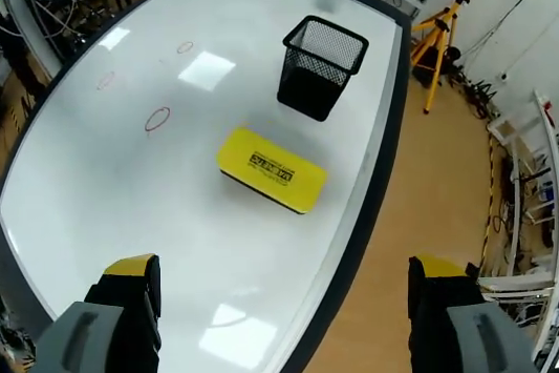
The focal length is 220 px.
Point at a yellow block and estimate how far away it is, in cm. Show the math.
Location: (280, 174)
Edges: (223, 145), (318, 195)
Size in pixels = sqrt((318 - 223)**2 + (195 - 145)**2) = 107 px
Actual size ~ 10.9 cm
Depth = focal length * actual size / size in pixels = 220 * 10.9 / 107 = 22.4 cm
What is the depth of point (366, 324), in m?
0.858
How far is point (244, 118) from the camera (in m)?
0.268
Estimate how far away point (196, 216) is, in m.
0.219
